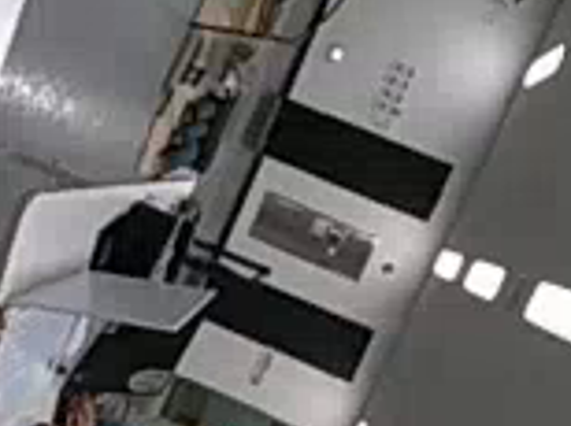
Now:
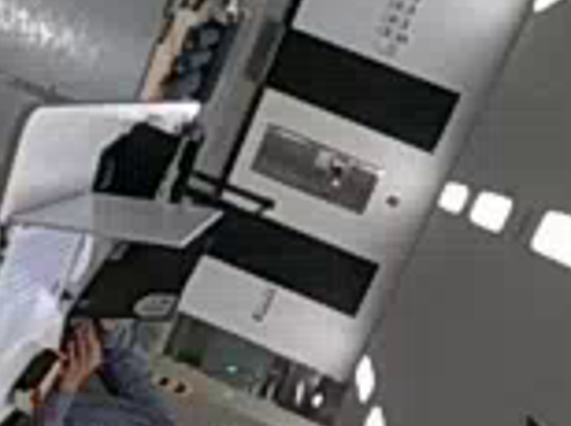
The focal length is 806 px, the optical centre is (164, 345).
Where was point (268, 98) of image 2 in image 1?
[266, 166]
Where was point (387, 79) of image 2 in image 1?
[382, 150]
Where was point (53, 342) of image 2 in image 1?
[47, 416]
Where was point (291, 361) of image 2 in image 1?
[287, 425]
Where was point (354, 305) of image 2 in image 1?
[350, 371]
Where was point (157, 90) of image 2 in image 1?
[156, 160]
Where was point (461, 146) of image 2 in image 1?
[455, 215]
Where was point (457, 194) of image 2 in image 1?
[451, 261]
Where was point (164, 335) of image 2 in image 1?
[160, 401]
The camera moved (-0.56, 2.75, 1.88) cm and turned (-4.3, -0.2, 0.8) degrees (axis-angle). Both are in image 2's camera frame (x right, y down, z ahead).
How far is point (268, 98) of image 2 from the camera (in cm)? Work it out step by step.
Match in image 1: (266, 166)
Lens distortion: small
With the camera's turn undone = (266, 166) rotated by (4.3, 0.2, -0.8) degrees = (268, 100)
Parallax in y = 100 - 98 = 2 px, too small to triangulate
Depth ≈ 1026.2 cm
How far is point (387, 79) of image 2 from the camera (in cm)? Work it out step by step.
Match in image 1: (382, 150)
Lens distortion: small
With the camera's turn undone = (382, 150) rotated by (4.3, 0.2, -0.8) degrees = (387, 81)
Parallax in y = 81 - 79 = 2 px, too small to triangulate
Depth ≈ 984.0 cm
